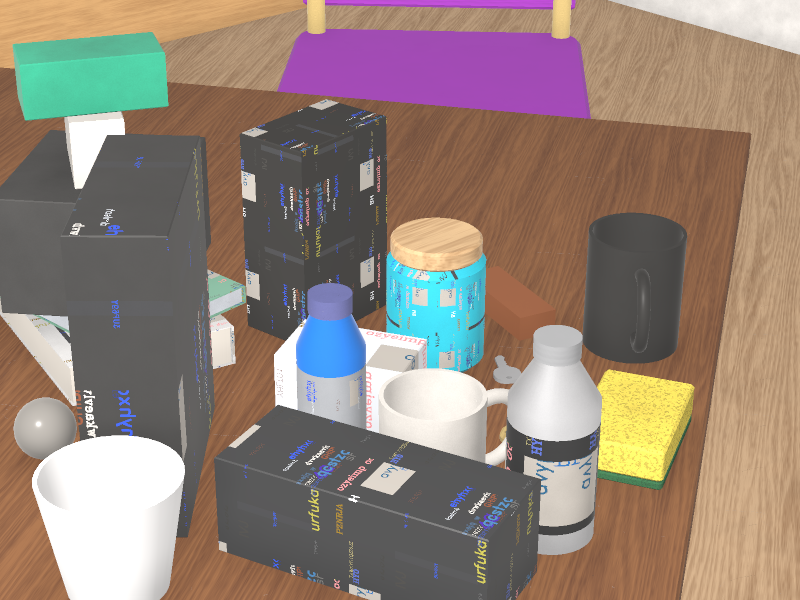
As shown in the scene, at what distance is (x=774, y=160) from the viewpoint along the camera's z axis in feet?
10.877

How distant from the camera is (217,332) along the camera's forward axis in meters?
1.244

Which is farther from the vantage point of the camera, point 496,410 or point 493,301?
point 493,301

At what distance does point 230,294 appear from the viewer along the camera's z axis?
1.269 meters

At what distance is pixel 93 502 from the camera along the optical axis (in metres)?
1.018

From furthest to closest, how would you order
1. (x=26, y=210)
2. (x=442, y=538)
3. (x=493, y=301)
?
(x=493, y=301) > (x=26, y=210) > (x=442, y=538)

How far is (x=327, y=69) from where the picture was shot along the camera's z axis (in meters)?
2.390

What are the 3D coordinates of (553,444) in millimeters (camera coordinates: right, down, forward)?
(94, 88, 1001)

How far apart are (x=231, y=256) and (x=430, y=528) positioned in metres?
0.542

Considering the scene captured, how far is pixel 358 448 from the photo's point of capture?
1.019 m

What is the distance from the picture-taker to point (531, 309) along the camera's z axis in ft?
4.267

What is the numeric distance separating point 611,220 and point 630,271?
0.068 m

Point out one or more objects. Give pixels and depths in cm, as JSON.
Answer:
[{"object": "jar", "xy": [438, 289], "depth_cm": 120.2}, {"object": "box", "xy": [314, 212], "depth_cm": 124.0}]

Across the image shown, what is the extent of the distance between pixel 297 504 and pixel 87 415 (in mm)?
143

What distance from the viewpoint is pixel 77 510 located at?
3.320ft

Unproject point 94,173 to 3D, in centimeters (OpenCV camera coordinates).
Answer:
(-19.5, -8.1, 104.4)

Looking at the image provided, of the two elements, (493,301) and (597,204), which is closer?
(493,301)

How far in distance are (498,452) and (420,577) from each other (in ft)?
0.509
